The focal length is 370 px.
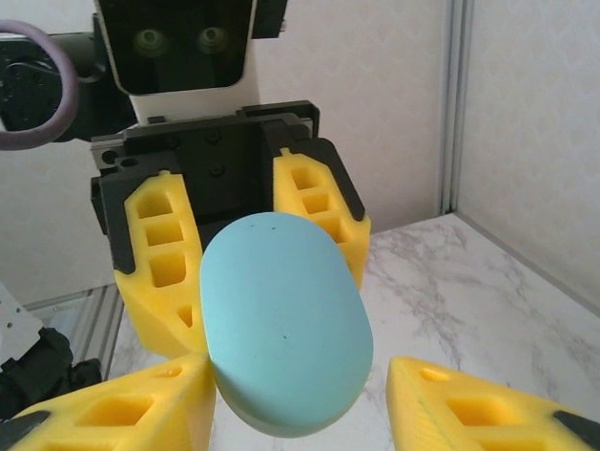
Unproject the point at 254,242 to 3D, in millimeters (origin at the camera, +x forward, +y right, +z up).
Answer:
(101, -12, -5)

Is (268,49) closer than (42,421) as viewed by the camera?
No

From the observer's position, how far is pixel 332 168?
0.144m

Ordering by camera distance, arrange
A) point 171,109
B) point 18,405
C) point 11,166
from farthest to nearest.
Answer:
1. point 11,166
2. point 18,405
3. point 171,109

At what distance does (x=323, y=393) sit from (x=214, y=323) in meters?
0.030

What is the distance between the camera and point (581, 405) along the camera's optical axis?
42.4cm

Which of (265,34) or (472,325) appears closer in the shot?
(265,34)

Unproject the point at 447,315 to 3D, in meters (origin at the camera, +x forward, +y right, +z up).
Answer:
(0.570, 0.228, -0.139)

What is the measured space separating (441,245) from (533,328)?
0.783ft

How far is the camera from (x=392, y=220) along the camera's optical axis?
877 millimetres

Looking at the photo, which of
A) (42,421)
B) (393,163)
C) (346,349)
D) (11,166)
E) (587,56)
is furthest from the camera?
(393,163)

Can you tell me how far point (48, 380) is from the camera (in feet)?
1.468

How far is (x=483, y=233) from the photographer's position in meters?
0.748

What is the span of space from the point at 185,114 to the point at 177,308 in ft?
0.283

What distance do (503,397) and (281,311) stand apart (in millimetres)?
48

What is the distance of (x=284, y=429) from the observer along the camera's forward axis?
8.2 cm

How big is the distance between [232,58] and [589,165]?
1.889ft

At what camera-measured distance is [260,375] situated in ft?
0.271

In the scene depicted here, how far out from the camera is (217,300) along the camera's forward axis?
9.2 cm

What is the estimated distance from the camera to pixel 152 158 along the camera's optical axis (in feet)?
0.457

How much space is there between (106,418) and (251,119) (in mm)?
120

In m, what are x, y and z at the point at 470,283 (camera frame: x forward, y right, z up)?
(0.625, 0.288, -0.097)

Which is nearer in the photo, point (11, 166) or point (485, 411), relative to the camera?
point (485, 411)
